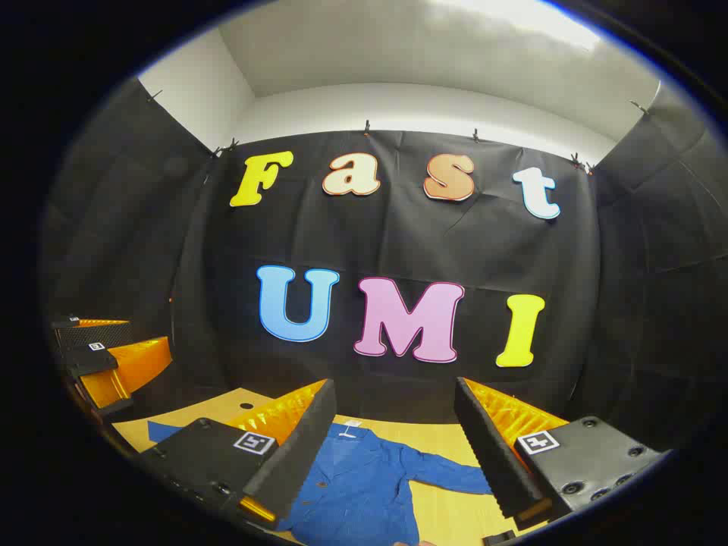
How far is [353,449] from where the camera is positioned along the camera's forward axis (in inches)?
20.91

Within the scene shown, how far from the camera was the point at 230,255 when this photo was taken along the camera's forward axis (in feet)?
3.09

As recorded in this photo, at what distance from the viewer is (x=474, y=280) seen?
76.2 centimetres

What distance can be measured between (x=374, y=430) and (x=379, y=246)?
0.74 metres

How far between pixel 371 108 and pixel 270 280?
1131 millimetres

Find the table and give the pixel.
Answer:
(449,516)

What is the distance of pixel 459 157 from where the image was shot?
0.85 metres

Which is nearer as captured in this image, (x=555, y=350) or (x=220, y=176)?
(x=555, y=350)

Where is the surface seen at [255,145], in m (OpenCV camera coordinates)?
(-0.573, -0.730, 0.996)

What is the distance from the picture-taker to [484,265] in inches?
29.98

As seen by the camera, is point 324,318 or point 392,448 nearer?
point 392,448

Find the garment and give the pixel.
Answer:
[358, 486]

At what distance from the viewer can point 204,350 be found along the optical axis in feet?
2.87

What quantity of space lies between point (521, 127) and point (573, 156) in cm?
34.7

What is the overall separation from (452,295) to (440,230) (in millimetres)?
257

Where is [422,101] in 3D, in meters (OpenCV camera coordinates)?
(0.284, -1.103, 1.014)

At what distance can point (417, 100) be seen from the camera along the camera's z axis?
1019mm

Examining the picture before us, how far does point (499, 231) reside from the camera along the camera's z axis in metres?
0.77

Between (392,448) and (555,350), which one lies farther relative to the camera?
(555,350)
